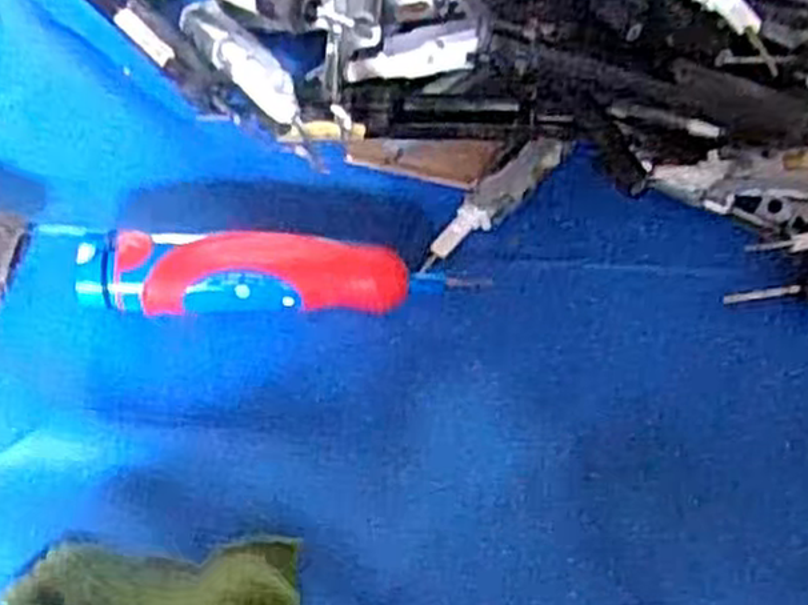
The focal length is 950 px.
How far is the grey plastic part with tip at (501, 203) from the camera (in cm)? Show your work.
Endpoints: (420, 273), (554, 138)
Actual span ≈ 7.9 cm
Apparent span = √((554 − 420)² + (273 − 138)²) = 190 px
Depth = focal length × actual span / apparent span = 950 × 7.9 / 190 = 39.5 cm
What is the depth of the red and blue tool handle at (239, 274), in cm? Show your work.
Endpoints: (75, 279), (450, 279)
Actual span ≈ 15.0 cm
Apparent span = 450 − 75 = 375 px
Depth = focal length × actual span / apparent span = 950 × 15.0 / 375 = 38.0 cm
